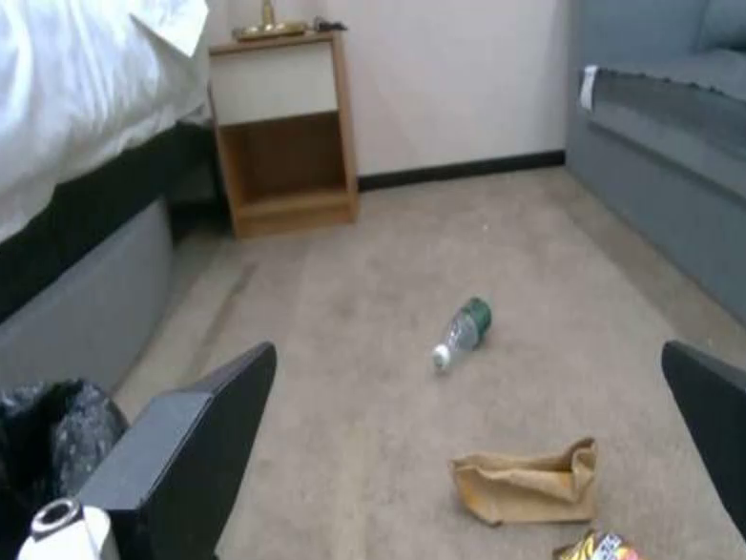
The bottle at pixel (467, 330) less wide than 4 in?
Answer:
Yes.
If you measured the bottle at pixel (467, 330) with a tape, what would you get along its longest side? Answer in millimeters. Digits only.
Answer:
145
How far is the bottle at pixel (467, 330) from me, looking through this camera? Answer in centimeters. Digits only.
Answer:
87
